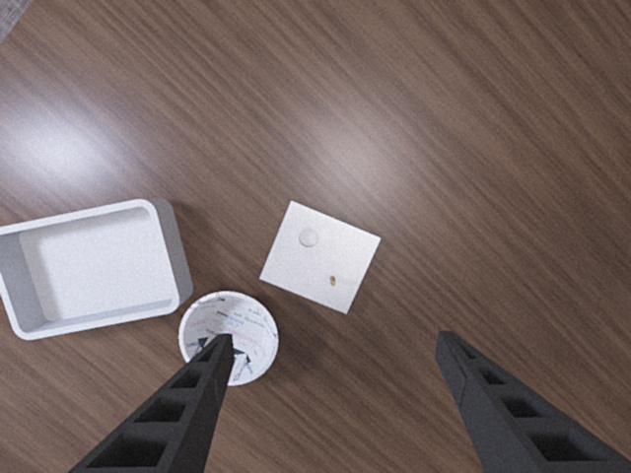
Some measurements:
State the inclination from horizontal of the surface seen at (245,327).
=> 0°
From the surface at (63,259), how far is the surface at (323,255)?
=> 21.2 centimeters
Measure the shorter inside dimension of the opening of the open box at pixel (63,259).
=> 7.8 centimeters
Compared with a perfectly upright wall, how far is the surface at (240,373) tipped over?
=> 25°
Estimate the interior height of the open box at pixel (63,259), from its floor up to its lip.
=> 2.4 centimeters
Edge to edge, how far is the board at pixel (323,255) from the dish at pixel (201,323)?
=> 1.7 centimeters
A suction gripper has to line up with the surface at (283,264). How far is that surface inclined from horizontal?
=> 0°
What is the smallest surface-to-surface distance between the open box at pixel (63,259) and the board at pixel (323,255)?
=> 5.9 centimeters
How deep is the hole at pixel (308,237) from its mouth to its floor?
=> 0.7 centimeters
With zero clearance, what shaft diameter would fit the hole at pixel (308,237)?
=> 1.6 centimeters
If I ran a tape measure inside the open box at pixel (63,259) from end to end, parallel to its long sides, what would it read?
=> 12.2 centimeters
